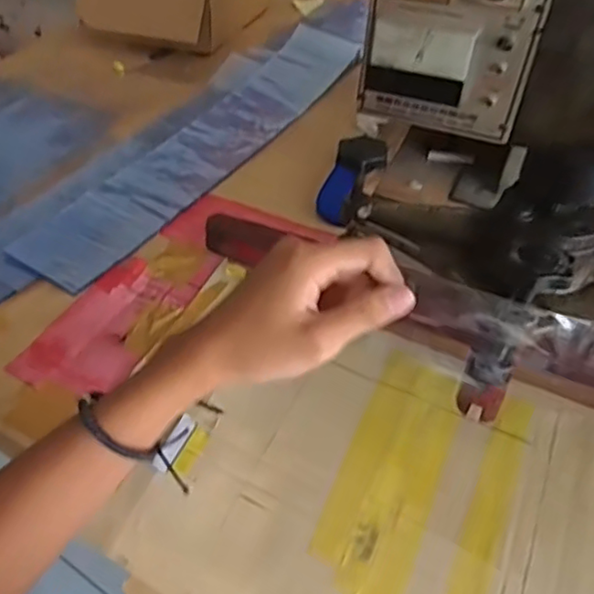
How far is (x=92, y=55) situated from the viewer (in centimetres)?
98.3

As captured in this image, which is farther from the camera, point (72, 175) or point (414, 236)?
point (72, 175)

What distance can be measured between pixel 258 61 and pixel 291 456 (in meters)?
0.624

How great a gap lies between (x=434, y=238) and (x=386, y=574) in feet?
0.699

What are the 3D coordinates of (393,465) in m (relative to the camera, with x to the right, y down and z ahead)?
(0.059, 0.114, 0.460)

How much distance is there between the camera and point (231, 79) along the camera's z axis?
0.857m

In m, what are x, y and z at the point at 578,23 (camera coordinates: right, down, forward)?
(0.130, -0.134, 0.317)

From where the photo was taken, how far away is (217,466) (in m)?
0.439

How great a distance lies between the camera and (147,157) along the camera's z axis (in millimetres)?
695

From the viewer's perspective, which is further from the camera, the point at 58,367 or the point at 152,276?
the point at 152,276

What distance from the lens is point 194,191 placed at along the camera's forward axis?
664 mm

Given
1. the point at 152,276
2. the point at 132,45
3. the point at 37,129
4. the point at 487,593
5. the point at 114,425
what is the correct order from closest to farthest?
the point at 114,425 < the point at 487,593 < the point at 152,276 < the point at 37,129 < the point at 132,45

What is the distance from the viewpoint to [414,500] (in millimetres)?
441

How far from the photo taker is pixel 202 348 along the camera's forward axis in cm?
34.6

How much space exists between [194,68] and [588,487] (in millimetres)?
748

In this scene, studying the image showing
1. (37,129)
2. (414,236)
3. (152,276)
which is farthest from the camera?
(37,129)

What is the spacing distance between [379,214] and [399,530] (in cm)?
21.0

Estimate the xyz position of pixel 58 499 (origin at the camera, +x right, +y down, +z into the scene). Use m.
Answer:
(-0.144, 0.118, 0.352)

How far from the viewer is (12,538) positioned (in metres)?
0.340

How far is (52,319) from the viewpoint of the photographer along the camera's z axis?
519 millimetres

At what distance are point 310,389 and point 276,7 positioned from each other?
0.890 m

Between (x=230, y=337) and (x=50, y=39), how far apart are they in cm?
90.4
